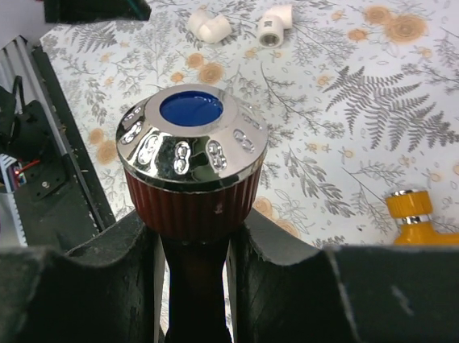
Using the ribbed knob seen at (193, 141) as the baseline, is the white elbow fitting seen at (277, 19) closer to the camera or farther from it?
Farther
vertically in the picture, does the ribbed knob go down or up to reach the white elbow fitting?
Up
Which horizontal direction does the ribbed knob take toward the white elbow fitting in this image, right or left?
Right
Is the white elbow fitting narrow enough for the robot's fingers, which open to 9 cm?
Yep
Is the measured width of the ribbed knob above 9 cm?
Nope
